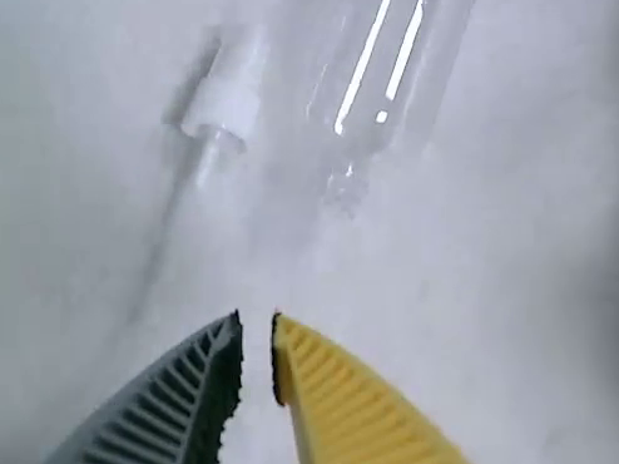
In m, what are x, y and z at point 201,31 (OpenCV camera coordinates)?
(-0.040, -0.074, 0.208)

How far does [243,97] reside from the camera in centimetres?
19.9

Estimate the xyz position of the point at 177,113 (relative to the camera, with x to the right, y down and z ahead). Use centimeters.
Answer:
(-4.8, -4.3, 20.2)

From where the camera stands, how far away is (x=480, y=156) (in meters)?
0.20

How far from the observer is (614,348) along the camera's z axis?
186 millimetres

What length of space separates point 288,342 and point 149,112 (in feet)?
0.39

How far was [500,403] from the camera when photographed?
18.2 cm

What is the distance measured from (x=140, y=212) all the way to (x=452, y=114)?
0.376 ft

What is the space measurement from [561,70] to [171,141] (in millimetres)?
141

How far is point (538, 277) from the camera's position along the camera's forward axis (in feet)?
0.62

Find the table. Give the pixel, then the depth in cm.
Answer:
(31, 174), 19.6 cm

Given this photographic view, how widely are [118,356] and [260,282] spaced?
0.05 meters

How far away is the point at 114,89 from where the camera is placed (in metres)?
0.20

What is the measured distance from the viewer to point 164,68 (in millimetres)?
205

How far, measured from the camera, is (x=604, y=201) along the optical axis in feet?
0.64

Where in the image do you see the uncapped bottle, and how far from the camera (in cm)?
(400, 36), 20.7 cm
